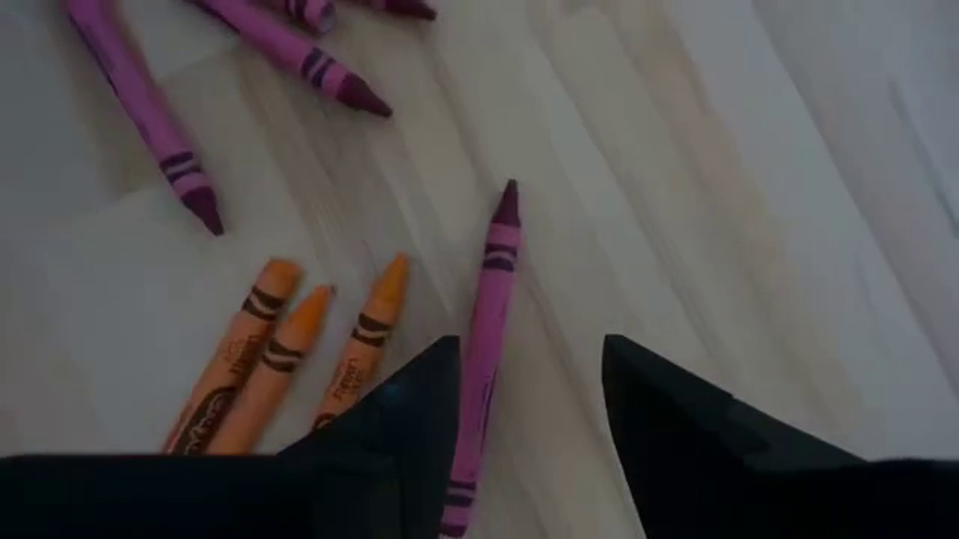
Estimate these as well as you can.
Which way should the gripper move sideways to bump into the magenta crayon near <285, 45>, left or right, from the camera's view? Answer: left
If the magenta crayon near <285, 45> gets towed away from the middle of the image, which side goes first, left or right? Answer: left
